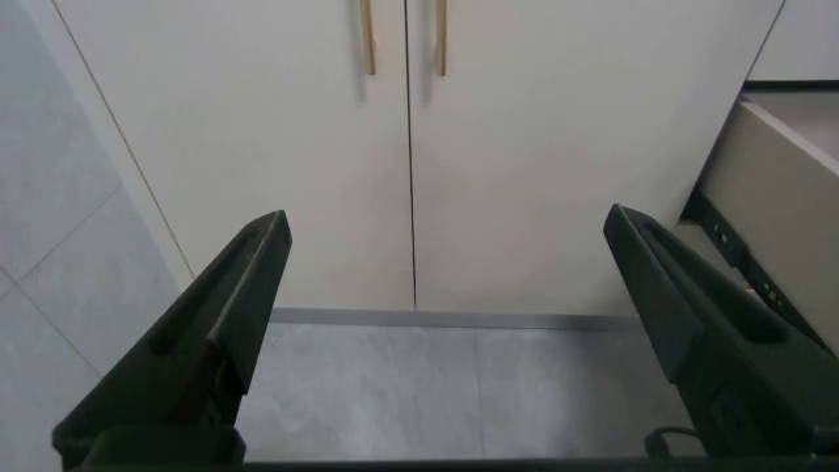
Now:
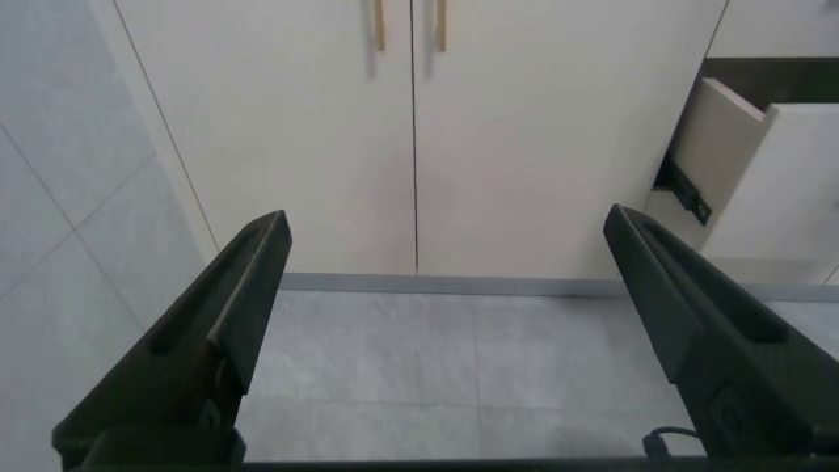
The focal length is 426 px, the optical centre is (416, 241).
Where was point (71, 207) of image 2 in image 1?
[12, 258]
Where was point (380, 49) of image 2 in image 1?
[371, 71]
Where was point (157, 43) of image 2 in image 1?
[115, 66]
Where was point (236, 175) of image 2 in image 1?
[213, 207]
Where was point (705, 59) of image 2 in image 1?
[747, 81]
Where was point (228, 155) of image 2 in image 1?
[203, 187]
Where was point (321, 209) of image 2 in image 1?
[309, 243]
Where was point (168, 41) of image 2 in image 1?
[127, 63]
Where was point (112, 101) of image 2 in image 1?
[64, 131]
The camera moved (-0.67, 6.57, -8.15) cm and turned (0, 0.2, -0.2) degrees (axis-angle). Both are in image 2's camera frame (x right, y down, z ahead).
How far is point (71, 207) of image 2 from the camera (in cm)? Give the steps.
In image 1: (12, 258)
Lens distortion: small
With the camera's turn undone = (12, 258) rotated by (0, -0.2, 0.2) degrees = (9, 257)
Shift in x = 9 - 71 = -62 px
Pixels from centre = 9 - 416 = -407 px
Depth = (focal length * move right - pixels from centre * move ahead) / shift = (426 * (-0.67) - (-407) * (-8.15)) / (-62) = (-285.42 - 3317.05) / (-62) = -3602.47 / (-62) = 58.1 cm
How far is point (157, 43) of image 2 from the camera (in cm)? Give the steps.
In image 1: (115, 66)
Lens distortion: small
With the camera's turn undone = (115, 66) rotated by (0, -0.2, 0.2) degrees = (113, 65)
Shift in x = 113 - 157 = -44 px
Pixels from centre = 113 - 416 = -303 px
Depth = (focal length * move right - pixels from centre * move ahead) / shift = (426 * (-0.67) - (-303) * (-8.15)) / (-44) = (-285.42 - 2469.45) / (-44) = -2754.87 / (-44) = 62.6 cm
